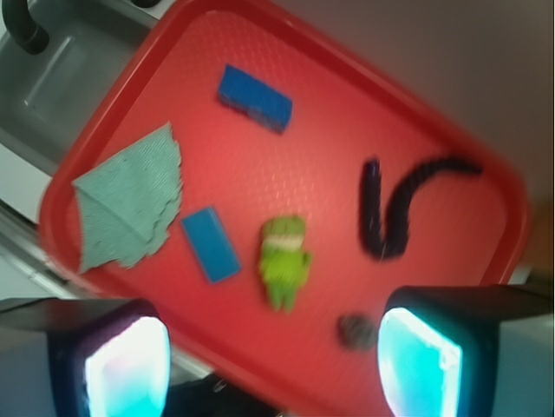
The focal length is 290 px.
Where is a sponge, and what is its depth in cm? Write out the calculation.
Position in the image: (254, 97)
Opposite edges: (221, 80), (290, 119)
Size in the image = √((290 - 221)² + (119 - 80)²) = 79 px
Physical size ≈ 7.8 cm
Distance from the camera = focal length × physical size / size in the image = 290 × 7.8 / 79 = 28.6 cm
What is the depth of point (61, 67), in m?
0.298
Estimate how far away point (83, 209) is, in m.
0.278
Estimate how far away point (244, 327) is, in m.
0.282
